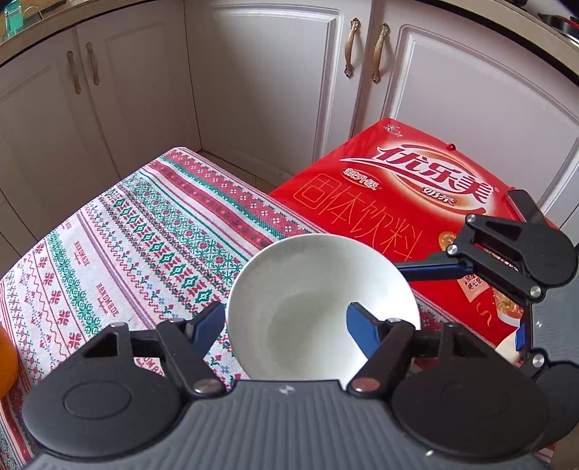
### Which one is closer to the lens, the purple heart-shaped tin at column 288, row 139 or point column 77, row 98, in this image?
Purple heart-shaped tin not visible.

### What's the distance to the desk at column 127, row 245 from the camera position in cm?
Roughly 22.6 cm.

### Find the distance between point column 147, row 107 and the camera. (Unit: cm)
Roughly 74.0 cm.

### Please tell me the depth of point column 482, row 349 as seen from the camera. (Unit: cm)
Roughly 6.8 cm.

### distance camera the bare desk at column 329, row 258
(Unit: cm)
Not in this picture.

